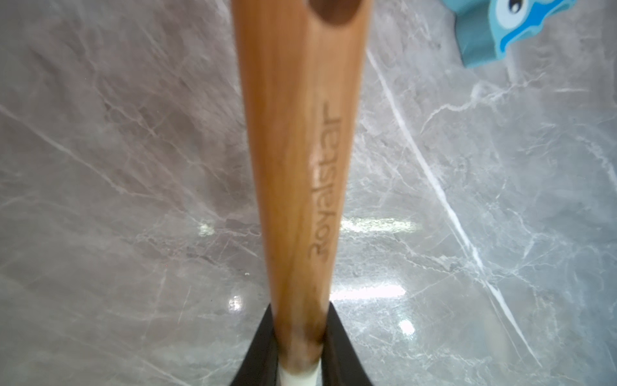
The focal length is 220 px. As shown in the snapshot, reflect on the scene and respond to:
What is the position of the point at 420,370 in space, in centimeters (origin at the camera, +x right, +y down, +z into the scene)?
(9.1, 13.5, 18.3)

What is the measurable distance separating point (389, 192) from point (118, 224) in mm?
147

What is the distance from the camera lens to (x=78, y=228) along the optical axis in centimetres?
10.2

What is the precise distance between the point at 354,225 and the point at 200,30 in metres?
0.121

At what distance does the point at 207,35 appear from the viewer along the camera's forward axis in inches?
3.68

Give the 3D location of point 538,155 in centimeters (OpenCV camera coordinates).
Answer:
(15.4, -2.4, 15.1)

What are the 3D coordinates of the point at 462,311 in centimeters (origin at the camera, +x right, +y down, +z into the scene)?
(11.9, 8.6, 17.5)

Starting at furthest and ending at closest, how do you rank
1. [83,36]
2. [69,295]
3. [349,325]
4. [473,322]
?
[473,322] → [349,325] → [69,295] → [83,36]

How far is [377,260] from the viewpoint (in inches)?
5.69

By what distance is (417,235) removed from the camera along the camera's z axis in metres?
0.147

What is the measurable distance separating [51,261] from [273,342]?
0.119m

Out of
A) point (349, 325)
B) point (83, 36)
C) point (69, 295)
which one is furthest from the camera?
point (349, 325)

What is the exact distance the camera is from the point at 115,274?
0.111 m

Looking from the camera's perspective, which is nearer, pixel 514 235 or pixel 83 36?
pixel 83 36

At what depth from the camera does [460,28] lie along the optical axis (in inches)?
4.47

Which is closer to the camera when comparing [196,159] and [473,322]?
[196,159]

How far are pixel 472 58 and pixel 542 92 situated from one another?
0.203ft

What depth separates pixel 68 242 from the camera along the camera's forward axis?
0.337 feet

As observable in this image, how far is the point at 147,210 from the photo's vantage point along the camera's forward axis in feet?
0.350

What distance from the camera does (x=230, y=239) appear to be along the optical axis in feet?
0.392

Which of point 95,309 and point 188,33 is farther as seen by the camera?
point 95,309

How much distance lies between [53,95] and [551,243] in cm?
31.9

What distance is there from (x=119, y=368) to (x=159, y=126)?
135 mm
